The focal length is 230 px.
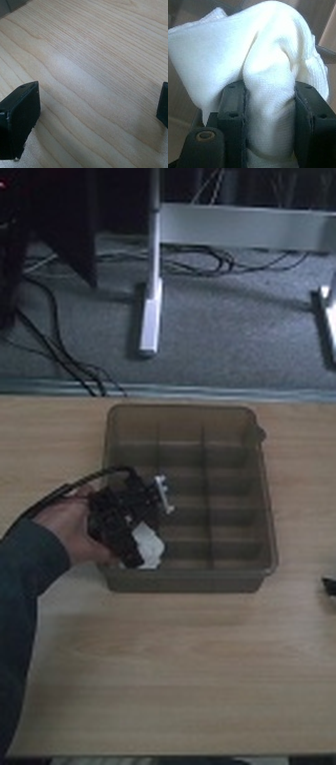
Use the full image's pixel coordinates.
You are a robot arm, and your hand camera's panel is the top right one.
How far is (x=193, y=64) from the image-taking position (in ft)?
0.324

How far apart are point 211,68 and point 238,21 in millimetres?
23

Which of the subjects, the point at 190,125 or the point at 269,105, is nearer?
the point at 269,105

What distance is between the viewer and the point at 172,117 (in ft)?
0.506

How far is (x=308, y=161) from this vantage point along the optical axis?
80 mm

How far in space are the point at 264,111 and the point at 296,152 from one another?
0.070 feet

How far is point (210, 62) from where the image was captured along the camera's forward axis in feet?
0.322

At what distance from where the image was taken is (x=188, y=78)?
0.326ft

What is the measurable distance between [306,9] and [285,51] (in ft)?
0.230

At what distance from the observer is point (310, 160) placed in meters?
0.080

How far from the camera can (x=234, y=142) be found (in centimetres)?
7.9

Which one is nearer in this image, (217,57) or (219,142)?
(219,142)

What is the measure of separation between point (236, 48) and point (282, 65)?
0.069 feet

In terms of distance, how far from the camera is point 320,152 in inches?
3.11

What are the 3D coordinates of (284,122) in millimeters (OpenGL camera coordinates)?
(13, -16, -94)

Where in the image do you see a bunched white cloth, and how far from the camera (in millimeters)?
(255,57), 99 millimeters

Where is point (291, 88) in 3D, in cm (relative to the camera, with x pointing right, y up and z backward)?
(1.7, -0.2, -9.7)
